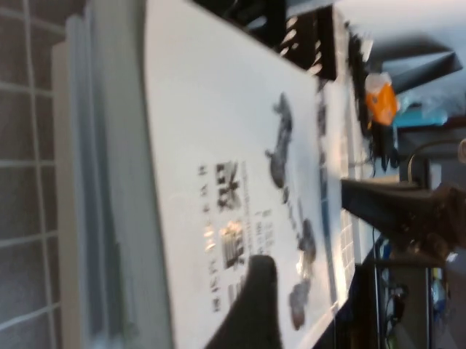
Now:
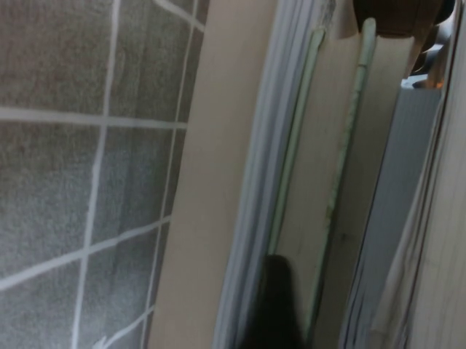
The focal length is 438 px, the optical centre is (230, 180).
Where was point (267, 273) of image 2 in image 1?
on the gripper
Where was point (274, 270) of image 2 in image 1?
on the gripper
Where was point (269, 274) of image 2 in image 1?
on the gripper
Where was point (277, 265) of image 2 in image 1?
on the gripper
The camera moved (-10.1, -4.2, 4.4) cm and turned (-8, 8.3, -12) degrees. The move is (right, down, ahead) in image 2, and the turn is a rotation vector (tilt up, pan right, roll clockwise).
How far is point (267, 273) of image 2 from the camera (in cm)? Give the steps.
Same point in image 1: it moves with the camera, so can't triangulate
Depth: about 10.1 cm
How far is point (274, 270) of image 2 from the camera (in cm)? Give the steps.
Same point in image 1: it moves with the camera, so can't triangulate
Depth: about 10.3 cm
